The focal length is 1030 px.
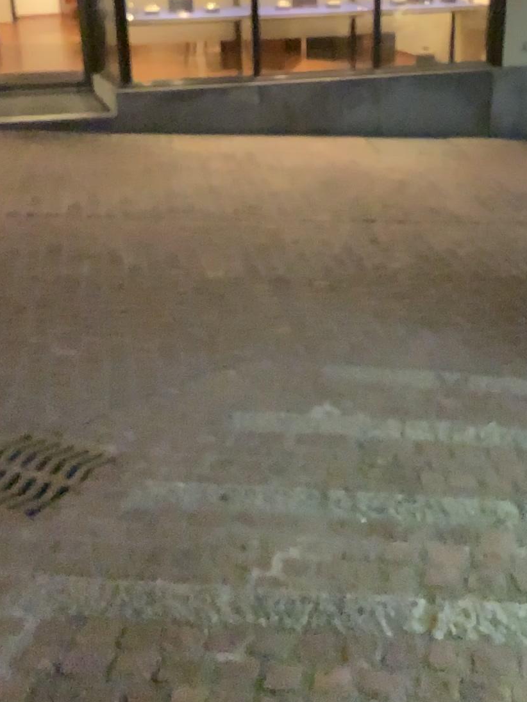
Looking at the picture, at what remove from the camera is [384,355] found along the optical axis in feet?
14.6

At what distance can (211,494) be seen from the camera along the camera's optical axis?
3166 millimetres

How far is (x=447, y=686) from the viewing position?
2.18 metres

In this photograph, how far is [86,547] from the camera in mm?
2850

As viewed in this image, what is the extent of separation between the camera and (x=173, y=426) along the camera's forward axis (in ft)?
12.0

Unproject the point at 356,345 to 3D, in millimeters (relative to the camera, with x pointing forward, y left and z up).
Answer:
(4561, -410, 24)

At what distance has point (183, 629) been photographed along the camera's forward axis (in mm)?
2442

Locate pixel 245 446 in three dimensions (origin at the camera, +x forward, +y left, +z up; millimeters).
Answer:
(3518, 59, -320)

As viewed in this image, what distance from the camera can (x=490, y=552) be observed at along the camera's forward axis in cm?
275

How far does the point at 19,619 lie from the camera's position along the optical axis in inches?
98.7

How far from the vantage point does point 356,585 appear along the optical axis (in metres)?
2.61
